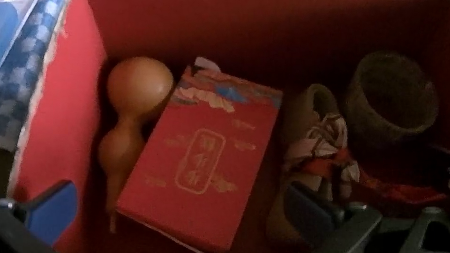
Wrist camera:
1. Assuming grippers parked at each side edge of the image and the closer one picks things up, will the right gripper pick up the orange gourd located at x=133, y=113?
no
2. If this image were split down the middle into two tiles, which tile would hold the part of the dark woven basket located at x=391, y=99, right or left?
right
